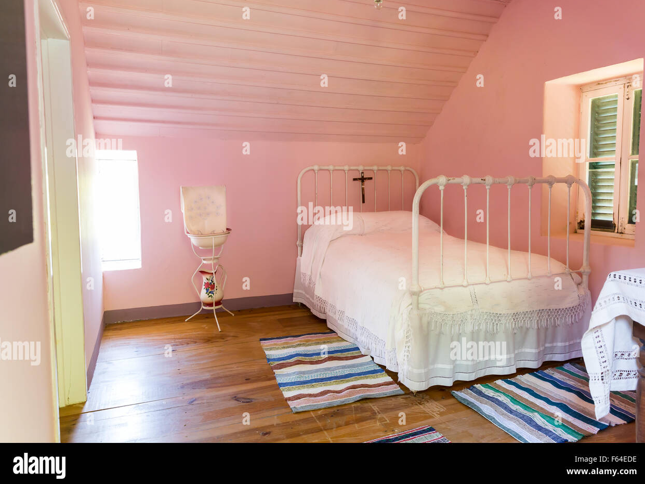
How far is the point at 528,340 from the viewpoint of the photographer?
271 centimetres

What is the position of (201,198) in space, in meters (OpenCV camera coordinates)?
(-0.93, -0.33, 3.63)

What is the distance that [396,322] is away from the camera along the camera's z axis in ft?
8.16

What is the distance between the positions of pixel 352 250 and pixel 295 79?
141cm

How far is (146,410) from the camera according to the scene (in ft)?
7.70

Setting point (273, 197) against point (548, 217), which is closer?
point (548, 217)

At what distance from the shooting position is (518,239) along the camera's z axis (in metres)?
3.58

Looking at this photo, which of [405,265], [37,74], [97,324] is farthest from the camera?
[97,324]

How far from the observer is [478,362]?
259cm

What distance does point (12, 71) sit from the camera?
1.08 meters

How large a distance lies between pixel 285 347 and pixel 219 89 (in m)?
1.97

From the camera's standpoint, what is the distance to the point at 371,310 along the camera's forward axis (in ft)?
9.13

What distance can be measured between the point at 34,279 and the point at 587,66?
127 inches

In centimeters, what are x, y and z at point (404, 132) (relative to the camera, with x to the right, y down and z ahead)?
(78, -104, 449)

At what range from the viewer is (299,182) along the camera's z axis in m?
4.19

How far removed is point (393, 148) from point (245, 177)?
4.88 feet

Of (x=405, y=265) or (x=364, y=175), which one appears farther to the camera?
(x=364, y=175)

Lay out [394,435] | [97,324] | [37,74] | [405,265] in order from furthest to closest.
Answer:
[97,324], [405,265], [394,435], [37,74]

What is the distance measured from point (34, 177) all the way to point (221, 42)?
2204 millimetres

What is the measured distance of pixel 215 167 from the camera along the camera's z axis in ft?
13.1

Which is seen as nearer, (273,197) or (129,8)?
(129,8)

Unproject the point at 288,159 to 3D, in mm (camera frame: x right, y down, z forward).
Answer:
(-307, -735, 4234)

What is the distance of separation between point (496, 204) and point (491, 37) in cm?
133
